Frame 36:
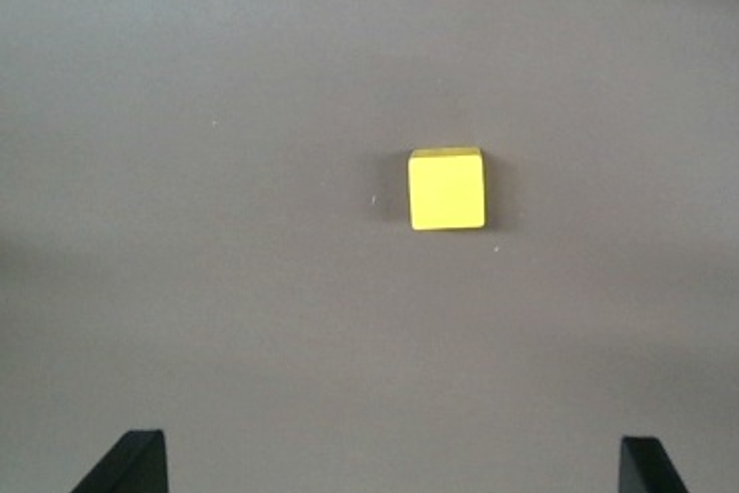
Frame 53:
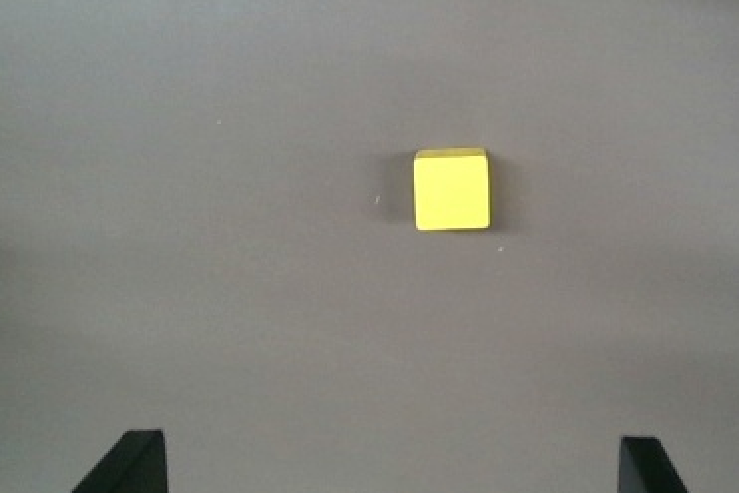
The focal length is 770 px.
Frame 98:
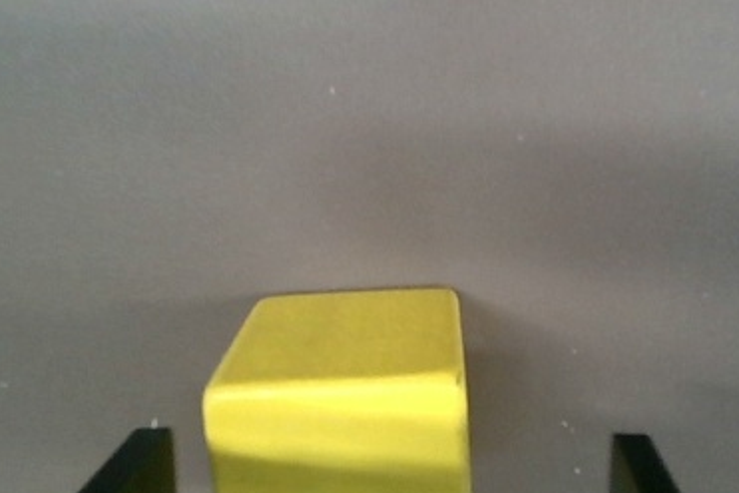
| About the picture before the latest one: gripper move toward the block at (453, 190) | right by 1 inch / up by 0 inches / forward by 14 inches |
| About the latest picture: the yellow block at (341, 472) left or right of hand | left |
